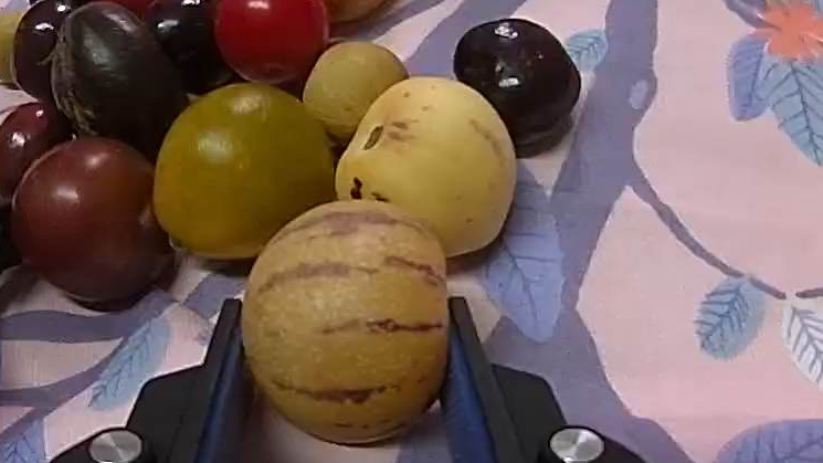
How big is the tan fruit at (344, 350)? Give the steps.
Actual span ≈ 3.9 cm
Endpoints: (344, 202), (344, 442)
Apparent span = 442 − 202 = 240 px
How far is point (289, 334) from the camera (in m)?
0.098
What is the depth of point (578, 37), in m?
0.182
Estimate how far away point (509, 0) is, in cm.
19.7
